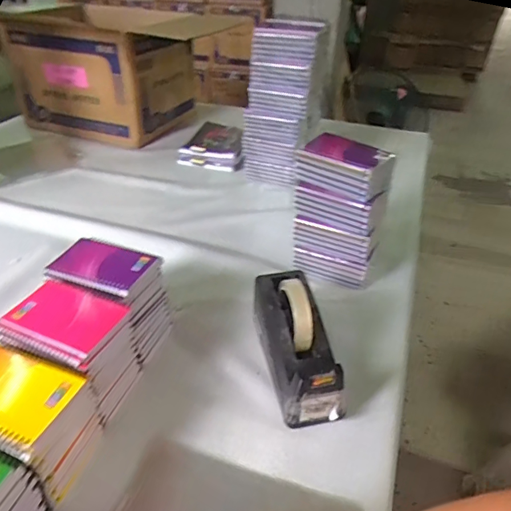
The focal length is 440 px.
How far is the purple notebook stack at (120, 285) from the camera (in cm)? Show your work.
Opposite edges: (72, 244), (168, 333)
True size ≈ 18.9 cm
Size in pixels = √((168 − 72)² + (333 − 244)²) = 131 px
Distance from the camera = focal length × true size / size in pixels = 440 × 18.9 / 131 = 63.5 cm
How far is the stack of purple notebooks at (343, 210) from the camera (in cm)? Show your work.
Opposite edges: (343, 137), (343, 286)
True size ≈ 24.7 cm
Size in pixels = 286 − 137 = 149 px
Distance from the camera = focal length × true size / size in pixels = 440 × 24.7 / 149 = 72.9 cm
